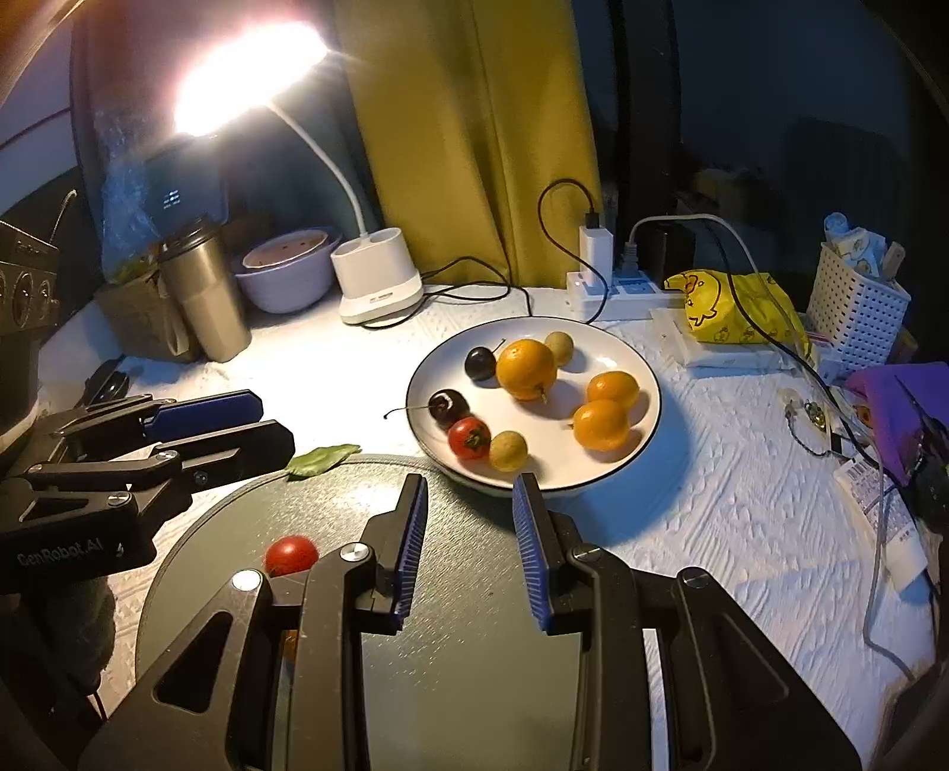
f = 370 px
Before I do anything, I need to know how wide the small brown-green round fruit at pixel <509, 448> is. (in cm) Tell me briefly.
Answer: Approximately 2.3 cm.
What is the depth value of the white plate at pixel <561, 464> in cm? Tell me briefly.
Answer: Approximately 22.3 cm.
